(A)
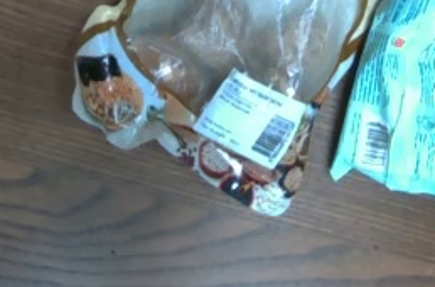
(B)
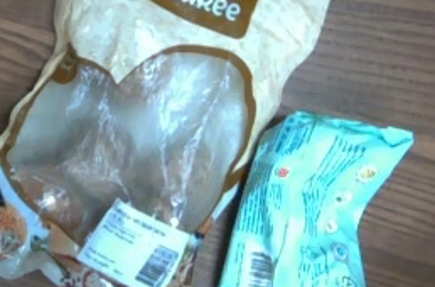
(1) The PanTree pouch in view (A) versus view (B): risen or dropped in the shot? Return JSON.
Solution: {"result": "risen"}
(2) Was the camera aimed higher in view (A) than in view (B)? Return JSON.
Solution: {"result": "no"}
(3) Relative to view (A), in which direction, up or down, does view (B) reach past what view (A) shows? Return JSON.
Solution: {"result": "up"}
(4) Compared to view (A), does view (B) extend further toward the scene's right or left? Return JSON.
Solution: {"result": "right"}
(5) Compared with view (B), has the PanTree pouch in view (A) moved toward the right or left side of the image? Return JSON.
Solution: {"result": "right"}
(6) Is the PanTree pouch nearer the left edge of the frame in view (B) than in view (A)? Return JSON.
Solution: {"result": "yes"}
